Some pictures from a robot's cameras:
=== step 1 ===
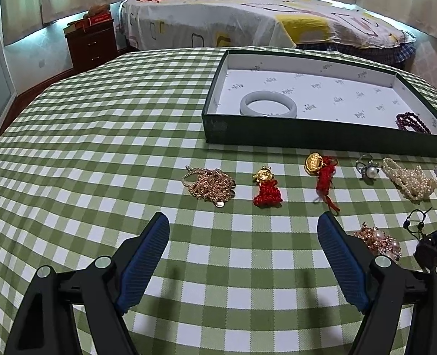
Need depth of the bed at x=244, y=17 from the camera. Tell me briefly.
Estimated at 21.3 inches.
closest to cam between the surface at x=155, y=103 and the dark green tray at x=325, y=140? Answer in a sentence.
The dark green tray at x=325, y=140 is in front.
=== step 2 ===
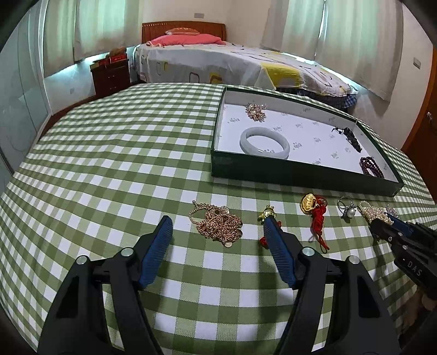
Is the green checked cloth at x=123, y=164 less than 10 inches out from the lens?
Yes
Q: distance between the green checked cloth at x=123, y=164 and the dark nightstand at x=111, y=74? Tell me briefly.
Somewhere around 76.7 inches.
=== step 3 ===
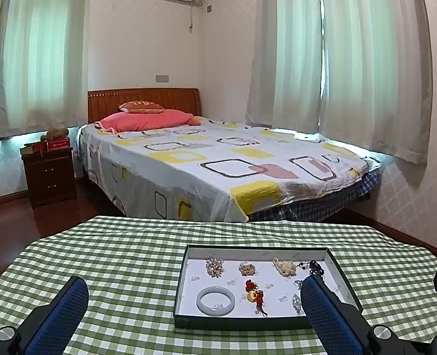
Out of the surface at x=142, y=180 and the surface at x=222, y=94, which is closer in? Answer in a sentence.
The nearer one is the surface at x=142, y=180.
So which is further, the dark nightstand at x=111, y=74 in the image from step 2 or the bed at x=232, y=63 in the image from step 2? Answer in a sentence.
The dark nightstand is the farther one.
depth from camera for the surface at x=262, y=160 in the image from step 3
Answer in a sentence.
That's 48.0 inches.
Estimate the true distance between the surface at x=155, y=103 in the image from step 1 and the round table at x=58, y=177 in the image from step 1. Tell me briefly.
6.3 inches
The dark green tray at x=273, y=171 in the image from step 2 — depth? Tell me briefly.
About 6.4 inches.
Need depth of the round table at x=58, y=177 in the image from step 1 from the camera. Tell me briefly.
Depth: 8.0 inches.
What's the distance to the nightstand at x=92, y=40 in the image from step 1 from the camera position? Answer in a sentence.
I'd estimate 58.9 inches.
